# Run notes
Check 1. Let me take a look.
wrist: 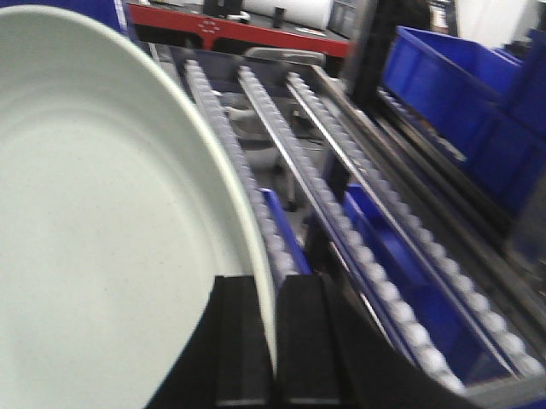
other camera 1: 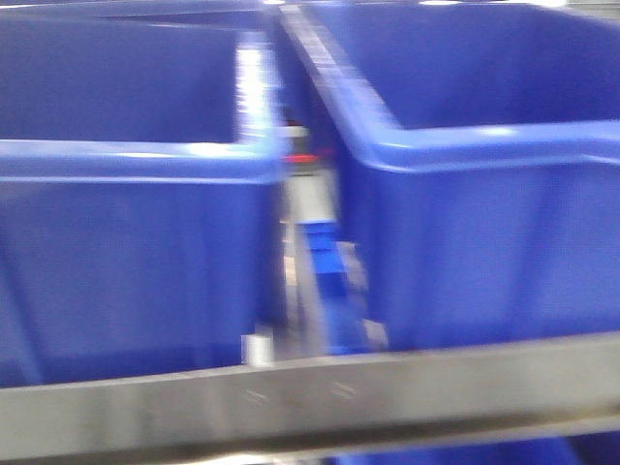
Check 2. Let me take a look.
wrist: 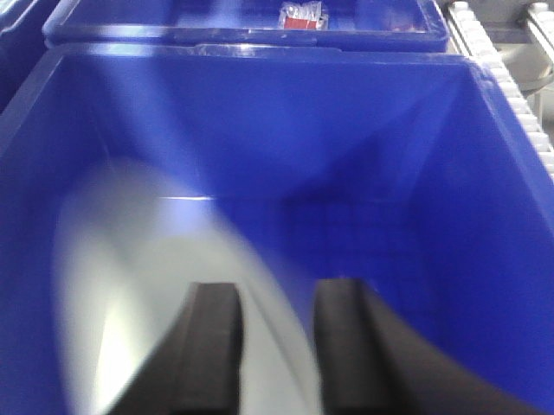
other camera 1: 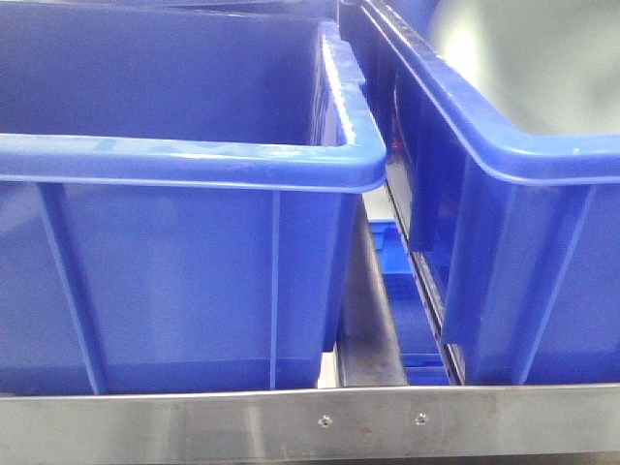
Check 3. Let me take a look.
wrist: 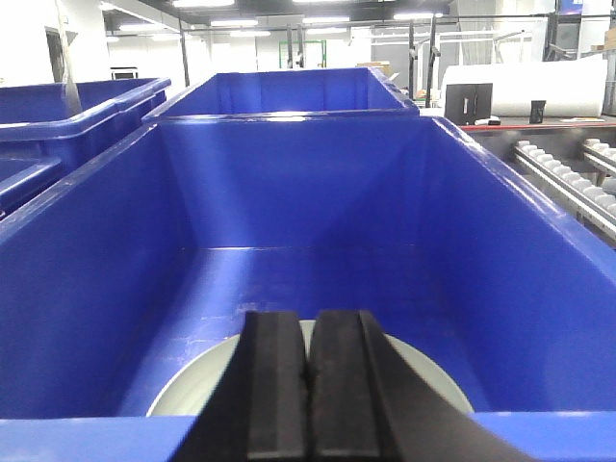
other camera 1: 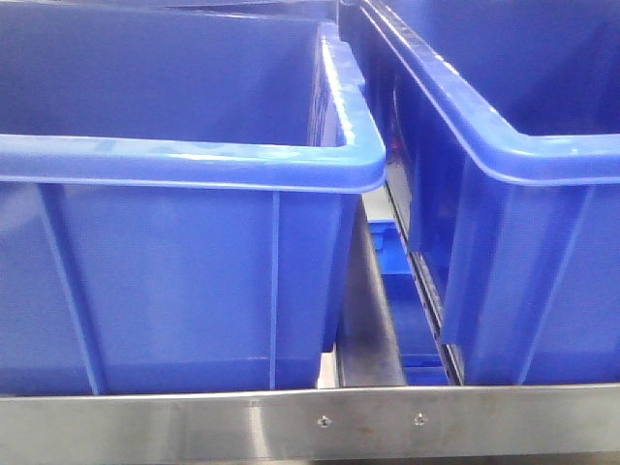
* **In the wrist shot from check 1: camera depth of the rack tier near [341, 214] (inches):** 32.4
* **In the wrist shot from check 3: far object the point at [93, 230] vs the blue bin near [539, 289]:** point at [93, 230]
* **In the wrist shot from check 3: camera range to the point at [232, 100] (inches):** 38.7
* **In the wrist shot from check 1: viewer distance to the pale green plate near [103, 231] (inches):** 6.9
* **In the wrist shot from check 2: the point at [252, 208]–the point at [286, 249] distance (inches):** 2.4
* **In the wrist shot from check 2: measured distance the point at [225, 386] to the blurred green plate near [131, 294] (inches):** 8.1
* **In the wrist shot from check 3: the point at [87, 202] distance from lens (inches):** 14.8
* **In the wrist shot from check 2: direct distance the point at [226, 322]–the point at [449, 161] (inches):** 12.5
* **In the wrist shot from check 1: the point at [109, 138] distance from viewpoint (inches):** 6.9
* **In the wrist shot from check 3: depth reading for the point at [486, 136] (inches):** 42.0
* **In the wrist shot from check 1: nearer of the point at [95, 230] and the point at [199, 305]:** point at [199, 305]
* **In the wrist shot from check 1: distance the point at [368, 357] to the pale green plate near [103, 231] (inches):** 5.2
